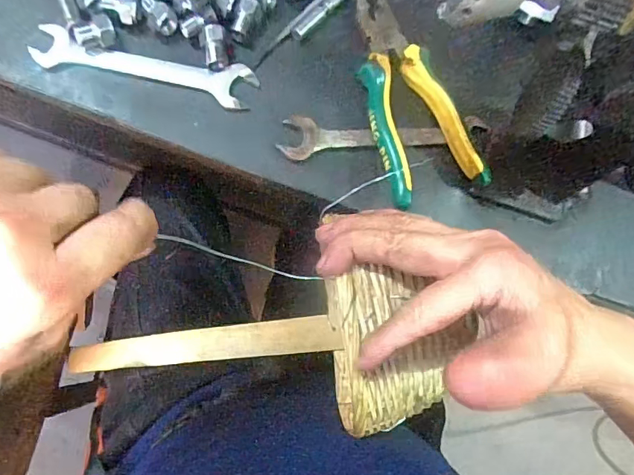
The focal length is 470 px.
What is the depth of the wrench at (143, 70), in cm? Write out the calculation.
Edge pixels: (41, 30), (258, 80)
Physical size across the line of sight ≈ 18.6 cm
Size in pixels = √((258 - 41)² + (80 - 30)²) = 223 px
Distance from the camera = focal length · physical size / size in pixels = 470 · 18.6 / 223 = 39.2 cm
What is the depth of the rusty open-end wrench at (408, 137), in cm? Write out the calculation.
Edge pixels: (290, 127), (488, 127)
Physical size across the line of sight ≈ 16.6 cm
Size in pixels = 488 - 290 = 198 px
Distance from the camera = focal length · physical size / size in pixels = 470 · 16.6 / 198 = 39.4 cm
